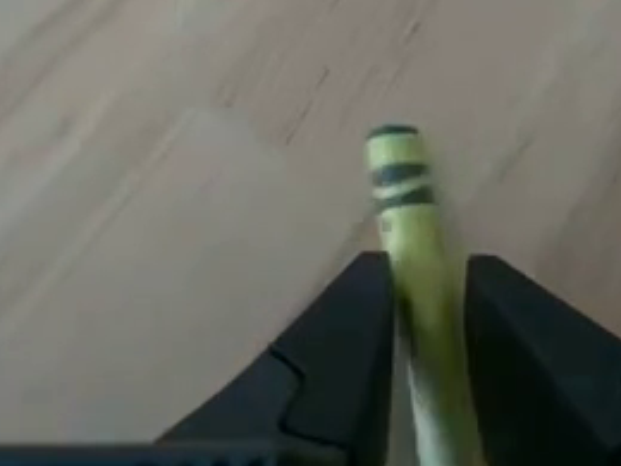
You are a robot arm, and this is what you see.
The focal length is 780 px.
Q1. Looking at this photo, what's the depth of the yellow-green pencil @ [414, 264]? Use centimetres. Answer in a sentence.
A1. Along the camera's viewing axis, the yellow-green pencil @ [414, 264] is 10.9cm out.

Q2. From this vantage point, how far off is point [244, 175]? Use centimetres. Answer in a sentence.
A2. Looking through the camera, point [244, 175] is about 11.7cm away.

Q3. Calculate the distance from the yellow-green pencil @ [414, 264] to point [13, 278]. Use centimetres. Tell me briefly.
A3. Straight-line distance, the yellow-green pencil @ [414, 264] to point [13, 278]: 5.7cm.

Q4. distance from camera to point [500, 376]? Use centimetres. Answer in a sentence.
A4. In this image, the depth of point [500, 376] is roughly 8.7cm.

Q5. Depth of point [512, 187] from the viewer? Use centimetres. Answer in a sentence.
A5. Point [512, 187] is at a depth of 11.7cm.

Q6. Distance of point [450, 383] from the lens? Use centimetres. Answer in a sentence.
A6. Relative to the camera, point [450, 383] sits at a depth of 10.5cm.

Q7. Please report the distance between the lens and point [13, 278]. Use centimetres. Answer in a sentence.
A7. The depth at point [13, 278] is 11.4cm.

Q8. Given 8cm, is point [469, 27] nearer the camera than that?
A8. Nope.

